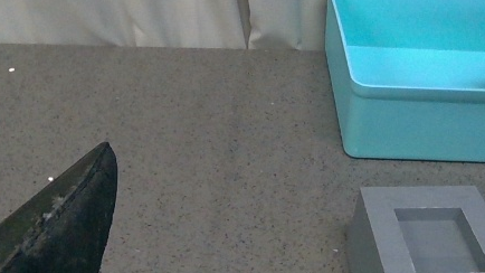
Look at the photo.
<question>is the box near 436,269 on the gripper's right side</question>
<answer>Yes</answer>
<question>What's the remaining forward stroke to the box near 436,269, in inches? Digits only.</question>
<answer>4.3</answer>
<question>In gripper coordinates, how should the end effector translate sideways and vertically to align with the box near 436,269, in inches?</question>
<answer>right by 4.3 / down by 7.6</answer>
